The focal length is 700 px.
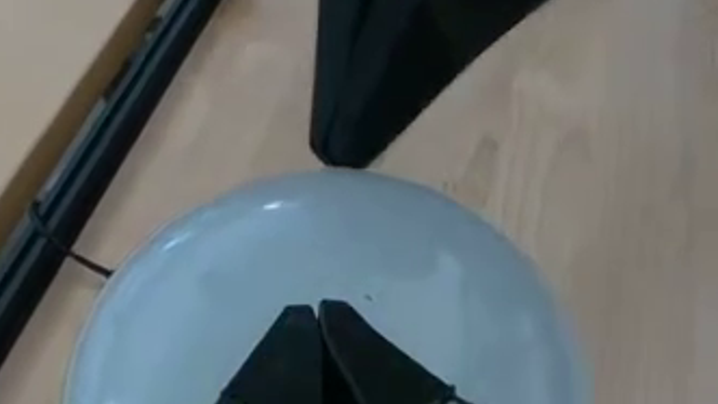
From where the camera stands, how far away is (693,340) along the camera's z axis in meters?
0.28

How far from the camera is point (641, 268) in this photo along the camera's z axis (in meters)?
0.30

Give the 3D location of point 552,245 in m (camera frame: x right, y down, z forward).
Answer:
(0.080, 0.018, 0.310)

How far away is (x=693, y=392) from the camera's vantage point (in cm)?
26.5

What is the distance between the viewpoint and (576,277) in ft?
0.98

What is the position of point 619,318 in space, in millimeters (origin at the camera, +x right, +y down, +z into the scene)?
(99, 45, 286)

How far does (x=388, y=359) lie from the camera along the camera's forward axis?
0.09m

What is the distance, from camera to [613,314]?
288mm

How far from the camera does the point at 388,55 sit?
120 millimetres

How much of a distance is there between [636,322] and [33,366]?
0.26 meters

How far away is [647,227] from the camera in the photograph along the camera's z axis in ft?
1.01

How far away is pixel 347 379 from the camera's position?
0.08 meters

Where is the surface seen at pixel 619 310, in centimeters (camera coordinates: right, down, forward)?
(9.9, 4.2, 28.9)
